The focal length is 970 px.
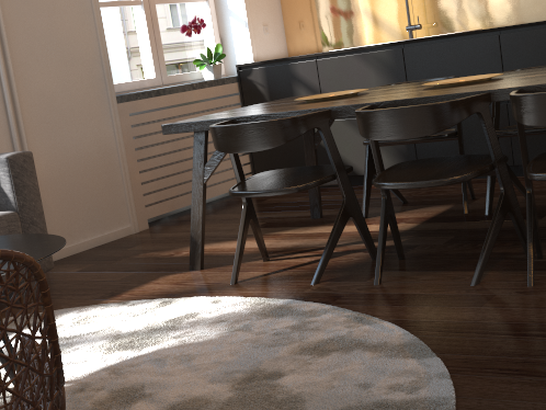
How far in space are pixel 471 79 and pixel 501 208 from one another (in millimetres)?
913

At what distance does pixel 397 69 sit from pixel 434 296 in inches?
112

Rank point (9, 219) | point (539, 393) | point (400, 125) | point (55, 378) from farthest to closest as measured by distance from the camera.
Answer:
point (9, 219), point (400, 125), point (539, 393), point (55, 378)

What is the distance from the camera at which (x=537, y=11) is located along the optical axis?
6116 millimetres

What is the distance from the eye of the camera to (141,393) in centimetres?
284

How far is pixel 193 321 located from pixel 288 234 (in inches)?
61.3

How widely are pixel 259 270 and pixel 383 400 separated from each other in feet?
6.05

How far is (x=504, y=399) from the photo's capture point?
2.37 metres

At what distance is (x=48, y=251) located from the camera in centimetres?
270

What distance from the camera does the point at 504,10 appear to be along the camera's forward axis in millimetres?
6236

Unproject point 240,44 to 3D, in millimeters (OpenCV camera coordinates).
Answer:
(-226, -1135, 6872)

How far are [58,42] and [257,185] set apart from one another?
75.0 inches

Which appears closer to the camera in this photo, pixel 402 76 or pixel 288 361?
pixel 288 361

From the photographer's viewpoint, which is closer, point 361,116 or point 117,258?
point 361,116

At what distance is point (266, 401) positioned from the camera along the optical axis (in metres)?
2.61

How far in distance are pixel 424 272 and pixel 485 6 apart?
3090 mm

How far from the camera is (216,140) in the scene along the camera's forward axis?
3.93m

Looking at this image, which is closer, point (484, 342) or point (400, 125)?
point (484, 342)

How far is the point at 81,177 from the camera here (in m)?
5.47

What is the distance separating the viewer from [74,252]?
5.39 meters

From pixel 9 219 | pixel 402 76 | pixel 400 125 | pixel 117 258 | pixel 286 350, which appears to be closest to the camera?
pixel 286 350

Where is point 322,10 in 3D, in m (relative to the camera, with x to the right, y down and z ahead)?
(0.36, -1.40, 6.98)

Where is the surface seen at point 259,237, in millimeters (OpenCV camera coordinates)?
(-60, 145, 4356)
